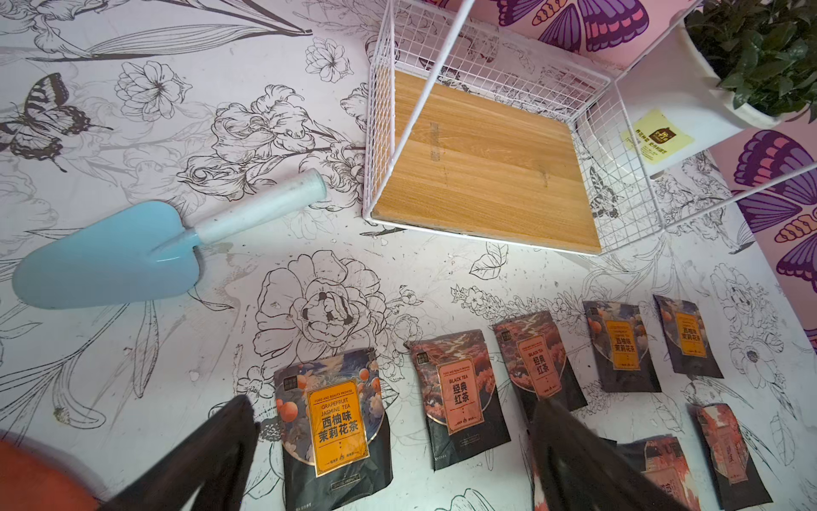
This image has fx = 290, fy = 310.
Q: I need to point straight at the yellow label at [338, 430]. How much left/right, how much up/down?
A: Left 0.040m, down 0.111m.
Q: how far do I still have to push forward to be even with the yellow label at [338, 430]
A: ~0.066m.
Q: State whether the pale blue plastic scoop at [129, 259] appears left or right of the gripper.
A: Left.
